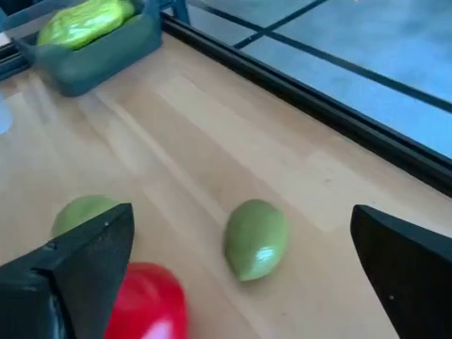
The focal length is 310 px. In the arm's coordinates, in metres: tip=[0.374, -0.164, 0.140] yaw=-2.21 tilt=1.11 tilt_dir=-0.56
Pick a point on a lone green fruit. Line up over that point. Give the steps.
Lone green fruit: pixel (255, 238)
Spot straight below the gripper: (264, 333)
Offset right in the image ≈ 0.001 m
Offset up in the image ≈ 0.052 m
Image right, in the arm's axes = (cos(yaw), sin(yaw)) = (cos(-2.21), sin(-2.21)) = (-0.597, -0.803)
Image up, in the arm's axes = (-sin(yaw), cos(yaw)) = (0.803, -0.597)
Move = offset right × image right + offset up × image up = 0.001 × (-0.597, -0.803) + 0.052 × (0.803, -0.597) = (0.041, -0.032) m
New position = tip + move = (0.374, -0.164) + (0.041, -0.032) = (0.415, -0.196) m
Length of the move = √(0.041² + (-0.032)²) = 0.052 m
Lined up before moving (within 0.02 m)? 0.052 ≥ 0.02, so no
